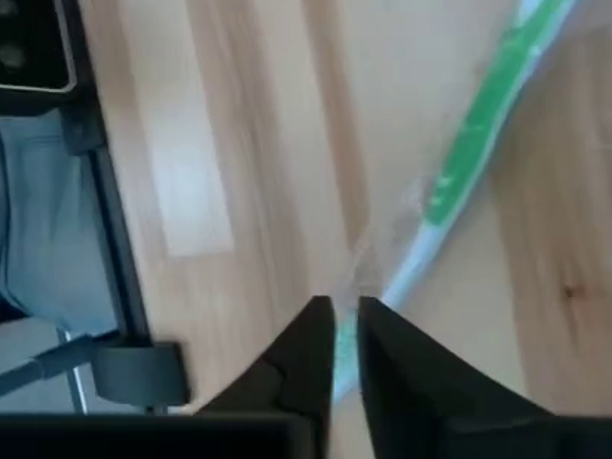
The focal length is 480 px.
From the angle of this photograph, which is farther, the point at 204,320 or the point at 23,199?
the point at 23,199

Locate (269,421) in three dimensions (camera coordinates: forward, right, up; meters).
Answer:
(0.035, -0.003, -0.014)

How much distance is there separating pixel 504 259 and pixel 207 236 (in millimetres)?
100

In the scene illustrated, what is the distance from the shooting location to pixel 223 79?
159 millimetres

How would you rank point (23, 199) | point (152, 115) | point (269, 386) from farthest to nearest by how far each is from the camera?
1. point (23, 199)
2. point (152, 115)
3. point (269, 386)

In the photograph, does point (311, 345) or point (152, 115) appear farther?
point (152, 115)

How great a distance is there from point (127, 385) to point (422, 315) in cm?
13.0

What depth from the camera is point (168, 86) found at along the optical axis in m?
0.172

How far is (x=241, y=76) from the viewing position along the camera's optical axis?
0.156 m

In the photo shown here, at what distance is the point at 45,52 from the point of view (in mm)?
174

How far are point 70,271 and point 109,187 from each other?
1.366 feet

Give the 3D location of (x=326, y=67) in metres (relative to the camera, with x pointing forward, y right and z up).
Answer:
(0.140, 0.006, 0.047)

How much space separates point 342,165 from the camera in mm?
142

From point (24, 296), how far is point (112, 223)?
49.9 centimetres

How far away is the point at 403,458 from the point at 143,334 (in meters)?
0.153

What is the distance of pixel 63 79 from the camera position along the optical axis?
177mm

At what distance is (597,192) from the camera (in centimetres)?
11.0

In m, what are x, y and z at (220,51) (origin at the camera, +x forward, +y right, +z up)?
(0.158, -0.028, 0.058)

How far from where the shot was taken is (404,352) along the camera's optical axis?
7.6cm

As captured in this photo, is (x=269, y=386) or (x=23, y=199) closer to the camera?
(x=269, y=386)

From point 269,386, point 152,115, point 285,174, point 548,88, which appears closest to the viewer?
point 269,386

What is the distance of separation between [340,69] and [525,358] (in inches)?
3.64

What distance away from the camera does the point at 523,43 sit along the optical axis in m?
0.112
